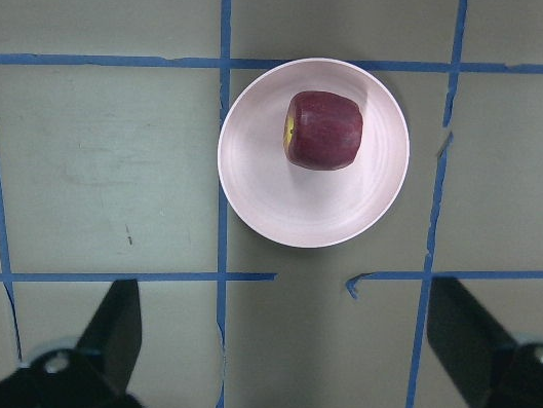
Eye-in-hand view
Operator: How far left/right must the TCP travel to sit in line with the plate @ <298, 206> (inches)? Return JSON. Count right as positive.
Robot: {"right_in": 1.4}
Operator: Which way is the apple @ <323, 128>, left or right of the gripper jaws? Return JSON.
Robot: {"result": "right"}
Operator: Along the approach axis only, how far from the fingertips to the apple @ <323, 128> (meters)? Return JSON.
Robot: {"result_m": 0.283}
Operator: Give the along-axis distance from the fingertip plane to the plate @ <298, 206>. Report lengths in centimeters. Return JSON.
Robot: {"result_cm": 36.2}
